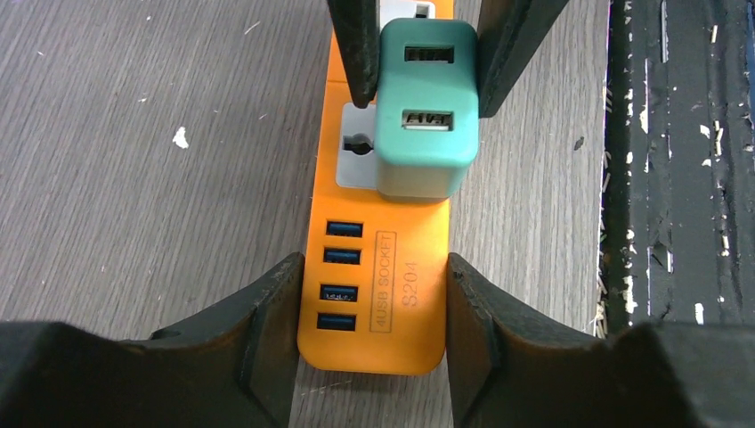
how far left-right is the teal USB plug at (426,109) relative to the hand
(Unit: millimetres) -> From here, 14 millimetres right.
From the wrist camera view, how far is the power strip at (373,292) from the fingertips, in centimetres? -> 2.4 centimetres in a straight line.
